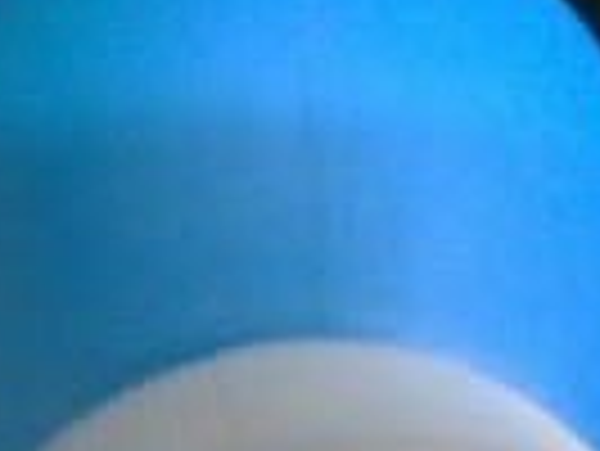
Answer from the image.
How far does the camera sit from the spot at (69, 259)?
about 7.8 cm

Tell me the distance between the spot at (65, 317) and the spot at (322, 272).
about 2.1 cm

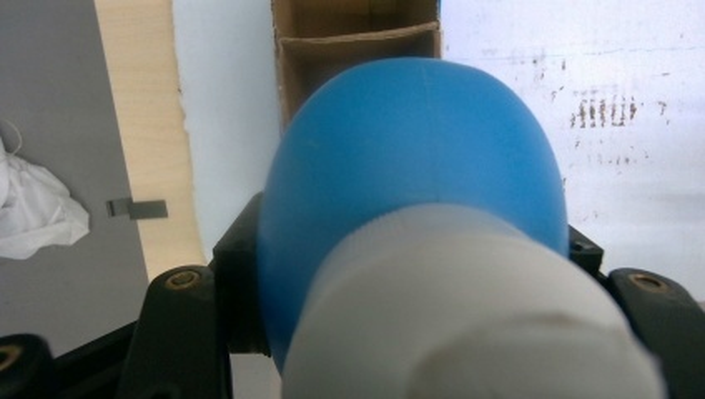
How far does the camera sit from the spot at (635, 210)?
about 41.8 cm

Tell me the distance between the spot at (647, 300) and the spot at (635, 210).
about 43.5 cm

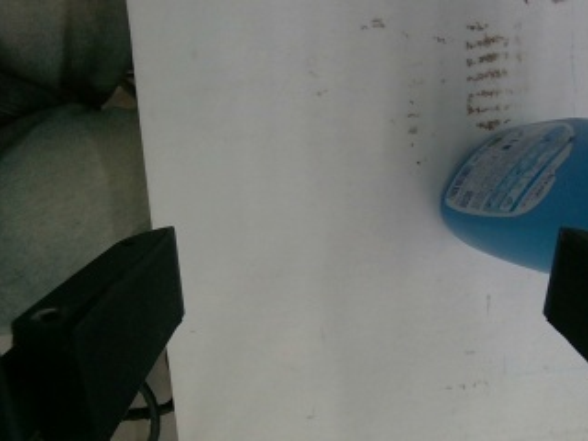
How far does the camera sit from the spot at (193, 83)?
about 26.9 cm

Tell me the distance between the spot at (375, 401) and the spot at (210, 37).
about 28.4 cm

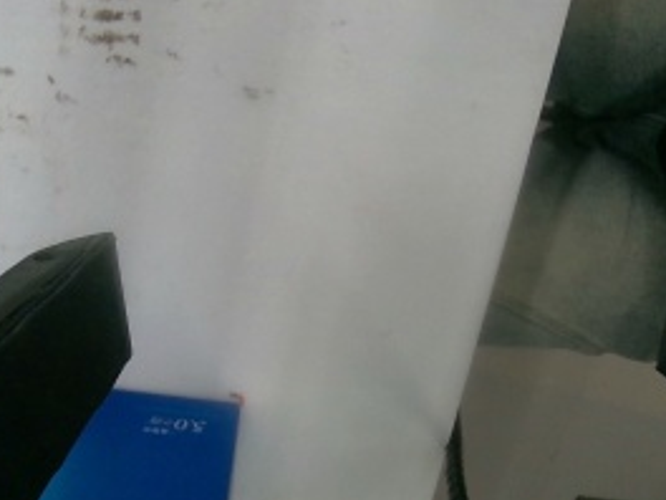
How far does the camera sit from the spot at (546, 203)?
about 45.3 cm

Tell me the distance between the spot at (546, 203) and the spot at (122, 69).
about 33.8 cm

